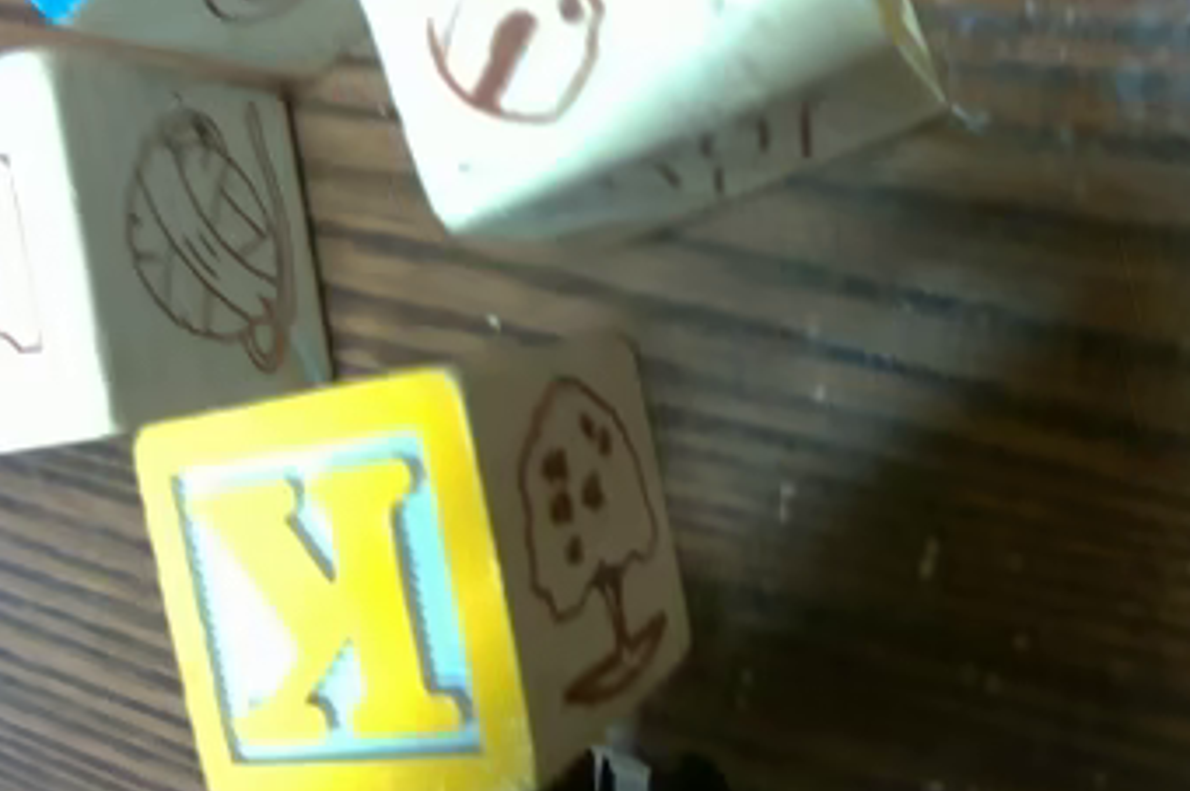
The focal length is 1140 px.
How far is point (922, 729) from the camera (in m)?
0.10
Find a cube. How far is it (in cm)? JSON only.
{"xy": [407, 519], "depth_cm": 7.5}
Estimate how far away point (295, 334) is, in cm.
10.9
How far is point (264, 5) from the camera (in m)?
0.10
